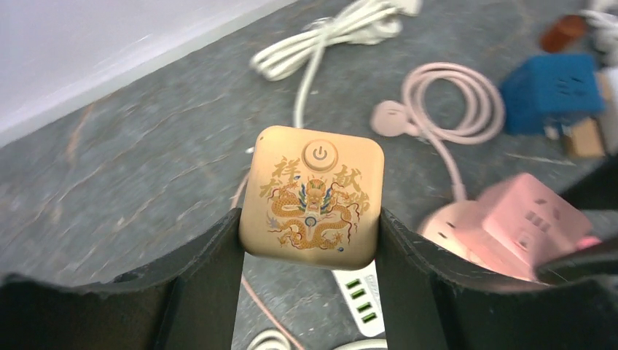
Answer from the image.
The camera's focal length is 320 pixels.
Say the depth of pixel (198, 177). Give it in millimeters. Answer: 344 millimeters
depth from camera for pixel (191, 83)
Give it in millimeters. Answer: 374 millimeters
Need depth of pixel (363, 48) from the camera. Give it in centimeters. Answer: 37.3 centimeters
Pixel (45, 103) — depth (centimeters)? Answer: 37.1 centimeters
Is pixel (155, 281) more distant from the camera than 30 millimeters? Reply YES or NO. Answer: YES
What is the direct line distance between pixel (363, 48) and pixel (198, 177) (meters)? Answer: 0.241 meters
